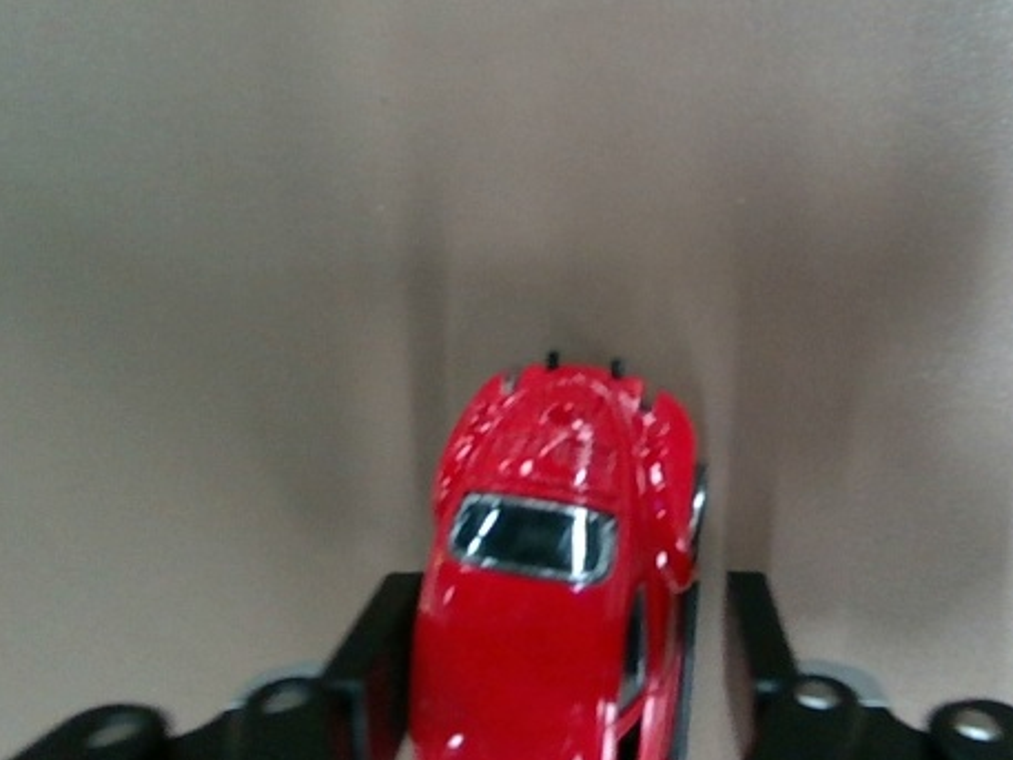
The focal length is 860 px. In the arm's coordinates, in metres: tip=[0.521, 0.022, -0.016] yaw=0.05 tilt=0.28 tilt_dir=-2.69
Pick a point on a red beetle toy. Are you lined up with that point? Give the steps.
Red beetle toy: pixel (555, 570)
Going straight down, the gripper lands at: (573, 613)
Error right in the image: about 0.008 m (as if seen from straight overhead; perspective puts the point's pixel left of the landing spot)
Error up in the image: about 0.028 m
Image right, in the arm's axes = (cos(yaw), sin(yaw)) = (cos(0.05), sin(0.05)) = (0.999, 0.050)
Image up, in the arm's axes = (-sin(yaw), cos(yaw)) = (-0.050, 0.999)
Move = error right * image right + error up * image up = 0.008 * (0.999, 0.050) + 0.028 * (-0.050, 0.999) = (0.007, 0.028) m
Goal = tip + move = (0.521, 0.022) + (0.007, 0.028) = (0.528, 0.050) m
Distance to move = sqrt(0.007^2 + 0.028^2) = 0.029 m
Lined up (within 0.02 m)? 0.029 >= 0.02, so no
